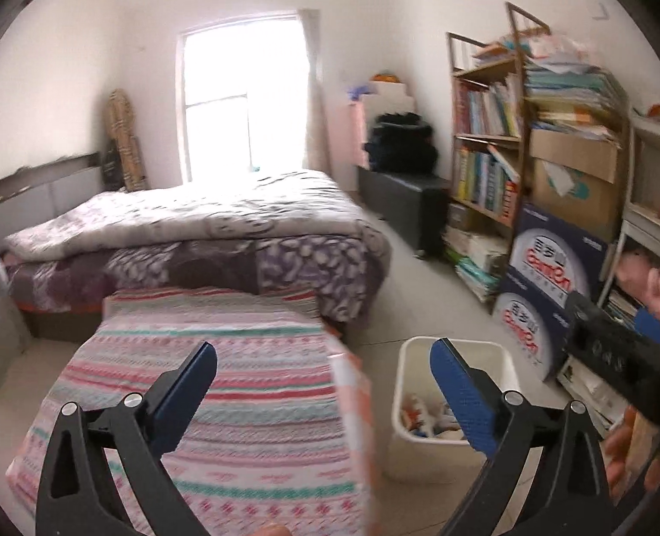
ok so the surface at (287, 308) and the surface at (368, 52), which one is further away from the camera in this shot
Answer in a sentence.
=> The surface at (368, 52) is the farther one.
For this image, determine the depth of the surface at (348, 77). Answer in meters. Tell me briefly.
=> 2.09m, roughly.
camera to the surface at (402, 168) distance pls
Answer in meters. Tell me briefly.
=> Approximately 1.74m.
Compared to the surface at (139, 281), how much farther from the lens is the surface at (414, 100) in meters? Tell me briefly.
=> Roughly 1.21m farther from the camera.
What is the true 3D distance from the surface at (287, 308) to the surface at (414, 100) in meters? Tell me briefly.
=> Somewhere around 2.10m.
Distance of the surface at (185, 290) from the lens in meters? Tell me briefly.
=> 0.62m.
What is the direct line distance between the surface at (368, 52) and the surface at (348, 77) in meters? Tell me briefly.
=> Best guess: 0.37m.
Straight-line distance, the surface at (185, 290) to the surface at (402, 168) in meters? Tell me briefly.
=> approx 1.62m
